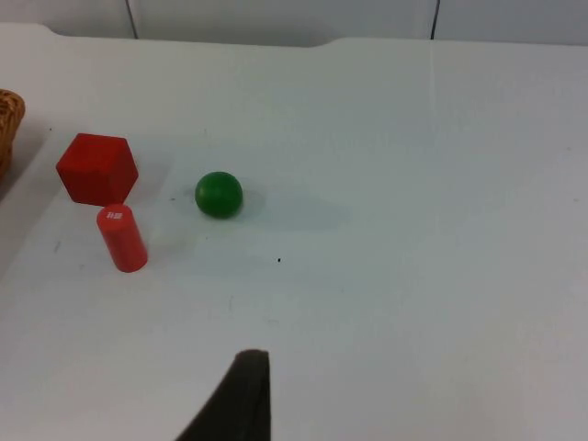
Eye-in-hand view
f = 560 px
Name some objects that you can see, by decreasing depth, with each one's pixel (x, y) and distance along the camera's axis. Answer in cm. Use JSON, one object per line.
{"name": "green ball", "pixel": [219, 195], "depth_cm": 50.7}
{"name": "red cube", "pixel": [97, 170], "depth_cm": 50.7}
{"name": "red cylinder", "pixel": [116, 222], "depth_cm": 45.0}

